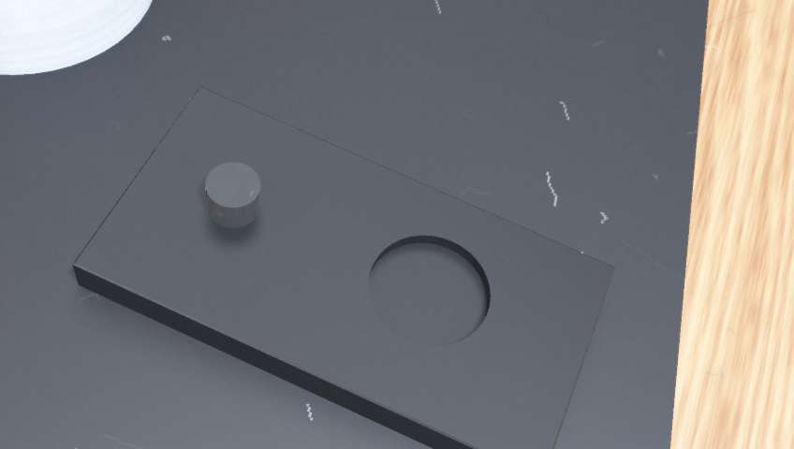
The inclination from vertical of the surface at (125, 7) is 3 degrees.
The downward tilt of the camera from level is 58 degrees.
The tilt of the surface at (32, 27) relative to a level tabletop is 87 degrees.
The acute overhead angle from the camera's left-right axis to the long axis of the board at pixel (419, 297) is 23 degrees.
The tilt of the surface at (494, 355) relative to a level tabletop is 0 degrees.
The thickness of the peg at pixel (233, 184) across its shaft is 16 mm.
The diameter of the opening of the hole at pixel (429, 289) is 36 mm.
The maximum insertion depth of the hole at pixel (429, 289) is 5 mm.
